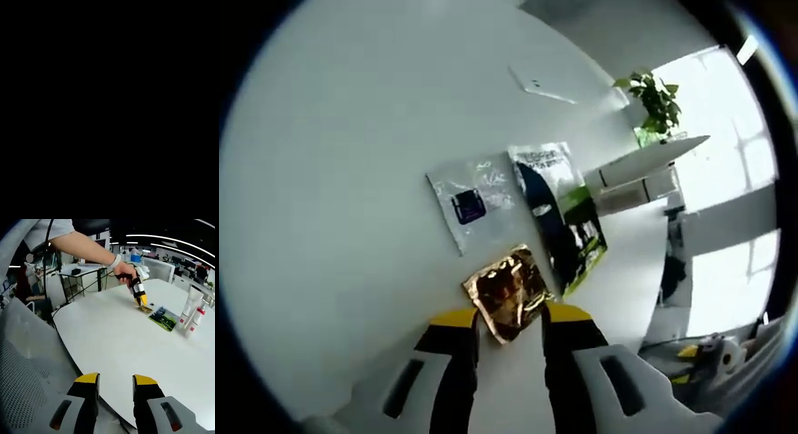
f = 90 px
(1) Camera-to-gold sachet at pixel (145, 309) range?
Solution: about 41.5 centimetres
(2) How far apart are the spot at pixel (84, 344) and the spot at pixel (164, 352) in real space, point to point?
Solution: about 25.4 centimetres
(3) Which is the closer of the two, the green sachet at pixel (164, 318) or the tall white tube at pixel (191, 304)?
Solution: the tall white tube
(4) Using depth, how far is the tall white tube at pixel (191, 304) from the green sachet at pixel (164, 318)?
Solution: about 14.4 centimetres
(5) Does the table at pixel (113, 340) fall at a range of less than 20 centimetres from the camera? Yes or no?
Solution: no
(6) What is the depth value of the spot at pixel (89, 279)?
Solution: about 187.6 centimetres
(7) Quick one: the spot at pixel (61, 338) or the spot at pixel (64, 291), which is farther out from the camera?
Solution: the spot at pixel (64, 291)
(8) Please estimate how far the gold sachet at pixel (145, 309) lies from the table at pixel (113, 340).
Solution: about 23.3 centimetres
